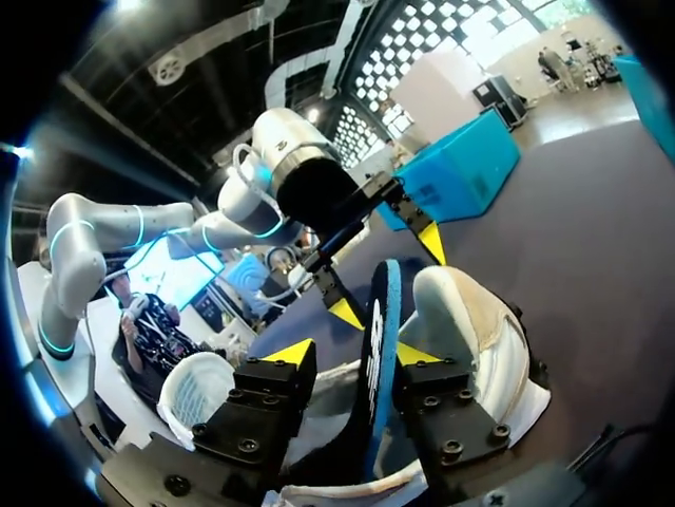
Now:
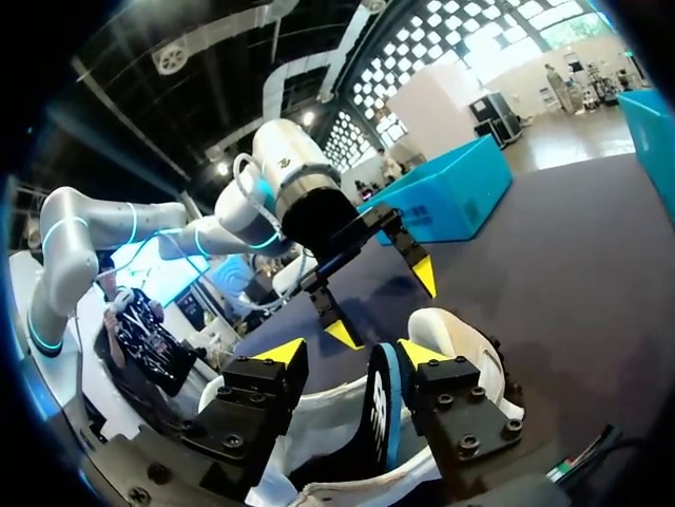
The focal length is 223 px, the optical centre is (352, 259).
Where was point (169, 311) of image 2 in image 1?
[185, 314]
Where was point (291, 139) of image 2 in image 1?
[288, 124]
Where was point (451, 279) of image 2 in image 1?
[465, 255]
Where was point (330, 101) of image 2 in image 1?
[333, 97]
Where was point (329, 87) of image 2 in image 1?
[331, 83]
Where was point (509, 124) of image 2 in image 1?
[514, 106]
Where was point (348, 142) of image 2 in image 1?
[355, 136]
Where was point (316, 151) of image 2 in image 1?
[316, 133]
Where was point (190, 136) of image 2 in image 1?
[195, 143]
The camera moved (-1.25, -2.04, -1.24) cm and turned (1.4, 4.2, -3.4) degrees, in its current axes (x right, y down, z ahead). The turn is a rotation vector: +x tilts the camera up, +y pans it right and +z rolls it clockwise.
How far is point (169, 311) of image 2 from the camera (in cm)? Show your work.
In image 1: (185, 314)
Lens distortion: too large to triangulate
Depth by eye: about 338.5 cm
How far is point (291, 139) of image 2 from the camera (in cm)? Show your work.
In image 1: (288, 124)
Lens distortion: too large to triangulate
Depth by eye: about 27.8 cm
